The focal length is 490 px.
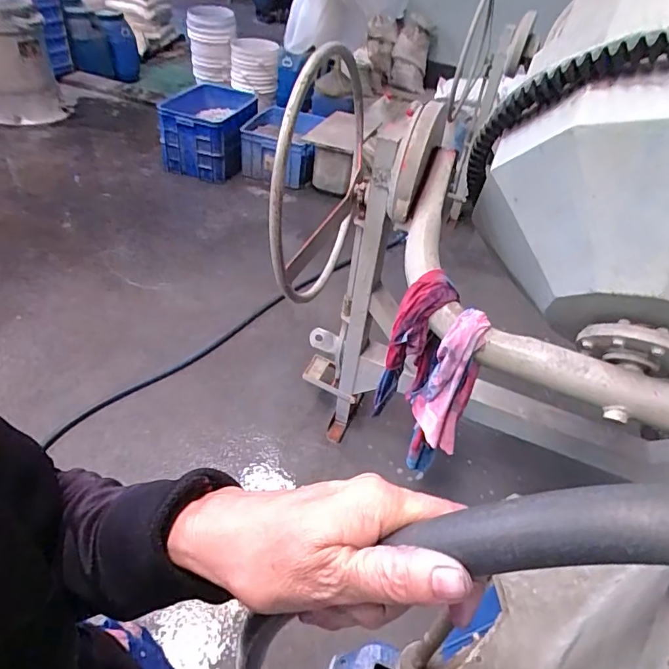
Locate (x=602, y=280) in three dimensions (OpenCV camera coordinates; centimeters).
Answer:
(49.6, -10.0, 90.4)

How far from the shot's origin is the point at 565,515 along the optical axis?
161 millimetres

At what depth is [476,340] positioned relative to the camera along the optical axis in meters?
0.956

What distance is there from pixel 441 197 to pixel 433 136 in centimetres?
14.9

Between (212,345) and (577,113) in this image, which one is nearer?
(577,113)

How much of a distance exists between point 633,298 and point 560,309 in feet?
0.499

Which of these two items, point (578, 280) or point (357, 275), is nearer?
point (578, 280)

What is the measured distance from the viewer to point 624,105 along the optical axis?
80.2cm

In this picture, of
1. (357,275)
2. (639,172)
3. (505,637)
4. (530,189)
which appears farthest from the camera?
(357,275)

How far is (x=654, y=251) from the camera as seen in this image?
0.816 m

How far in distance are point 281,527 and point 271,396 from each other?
5.310 ft

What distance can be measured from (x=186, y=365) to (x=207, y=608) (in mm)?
887

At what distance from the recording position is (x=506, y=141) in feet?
3.360

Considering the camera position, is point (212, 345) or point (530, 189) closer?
point (530, 189)

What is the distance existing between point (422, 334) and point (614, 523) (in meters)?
0.916

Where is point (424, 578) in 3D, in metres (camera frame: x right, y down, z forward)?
(0.032, 0.086, 0.173)

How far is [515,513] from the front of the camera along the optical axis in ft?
0.560

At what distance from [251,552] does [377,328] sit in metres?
1.338

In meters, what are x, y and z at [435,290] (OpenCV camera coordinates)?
(0.208, -0.092, 1.010)

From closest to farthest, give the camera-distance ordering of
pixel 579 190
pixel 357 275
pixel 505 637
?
pixel 505 637 < pixel 579 190 < pixel 357 275

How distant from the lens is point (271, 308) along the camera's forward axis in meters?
2.176

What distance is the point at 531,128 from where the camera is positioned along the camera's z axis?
94.6 cm

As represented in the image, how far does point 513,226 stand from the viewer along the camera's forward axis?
3.538ft
